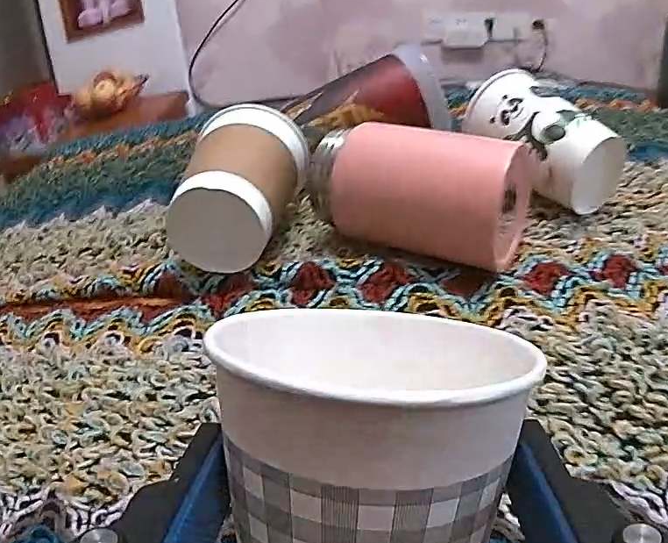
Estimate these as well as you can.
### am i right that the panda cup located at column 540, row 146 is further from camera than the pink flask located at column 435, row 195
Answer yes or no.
yes

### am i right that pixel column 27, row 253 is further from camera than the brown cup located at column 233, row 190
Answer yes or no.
yes

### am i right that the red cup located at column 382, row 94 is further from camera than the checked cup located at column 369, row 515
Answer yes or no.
yes

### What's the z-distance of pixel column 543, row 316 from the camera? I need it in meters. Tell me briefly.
The distance from the camera to pixel column 543, row 316 is 0.230 m.

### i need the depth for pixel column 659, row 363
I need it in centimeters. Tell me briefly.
The distance from the camera to pixel column 659, row 363 is 19.0 cm.

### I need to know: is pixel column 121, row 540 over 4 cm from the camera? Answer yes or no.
yes

